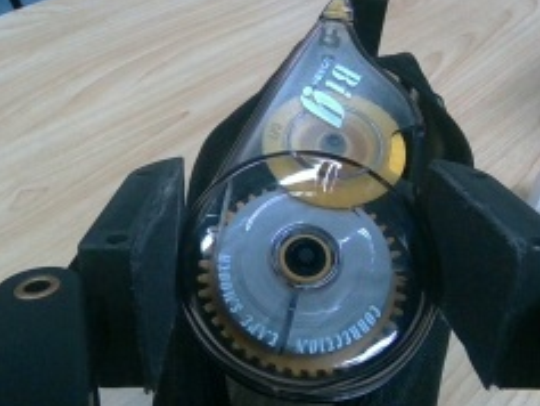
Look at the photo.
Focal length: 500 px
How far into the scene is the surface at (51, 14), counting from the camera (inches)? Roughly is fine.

It's about 15 inches away.

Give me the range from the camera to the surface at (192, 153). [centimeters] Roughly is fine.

About 28 centimeters from the camera.

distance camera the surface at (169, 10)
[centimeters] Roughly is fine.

Depth: 37 centimeters.

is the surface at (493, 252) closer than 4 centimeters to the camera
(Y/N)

N

